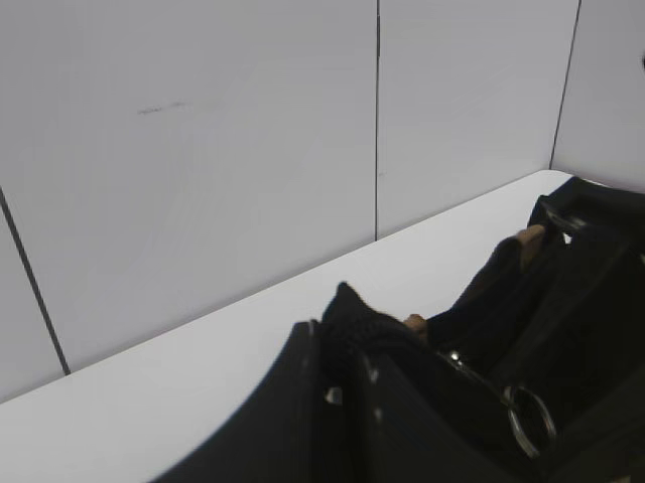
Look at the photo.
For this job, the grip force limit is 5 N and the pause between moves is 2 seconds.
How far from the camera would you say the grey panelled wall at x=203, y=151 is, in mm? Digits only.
518
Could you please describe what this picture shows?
A bundle of dark material with some shiny and tan parts is at the lower right, in front of a white surface and pale grey panels.
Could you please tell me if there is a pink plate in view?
No, there isn't.
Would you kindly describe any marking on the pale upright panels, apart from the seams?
There is a faint, dark, slanted smudge or scuff on one of the panels.
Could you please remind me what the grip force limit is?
It is 5 N.
